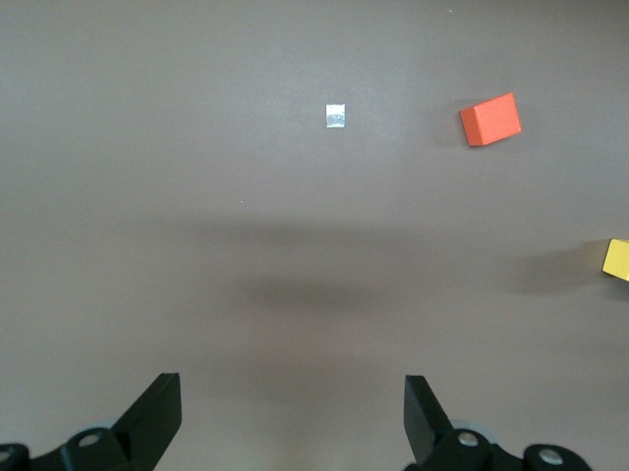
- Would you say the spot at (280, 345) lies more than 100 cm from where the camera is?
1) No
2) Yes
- 1) No
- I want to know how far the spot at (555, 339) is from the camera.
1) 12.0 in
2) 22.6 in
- 2) 22.6 in
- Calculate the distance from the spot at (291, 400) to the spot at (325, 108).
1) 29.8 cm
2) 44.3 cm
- 2) 44.3 cm
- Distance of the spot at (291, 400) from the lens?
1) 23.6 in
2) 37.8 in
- 1) 23.6 in
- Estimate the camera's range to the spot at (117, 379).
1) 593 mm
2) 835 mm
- 1) 593 mm
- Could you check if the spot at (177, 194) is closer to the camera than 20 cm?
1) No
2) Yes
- 1) No
